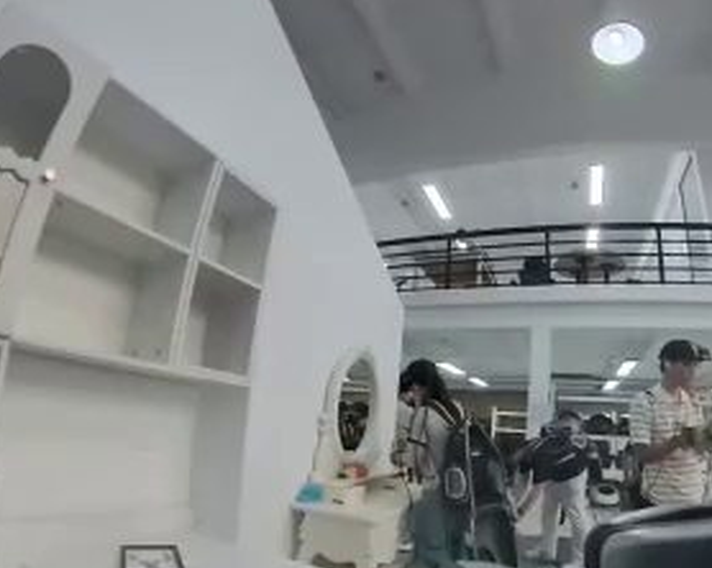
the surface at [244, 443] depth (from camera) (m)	1.2
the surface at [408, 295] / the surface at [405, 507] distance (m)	3.3
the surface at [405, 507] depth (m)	1.7
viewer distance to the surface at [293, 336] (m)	1.8
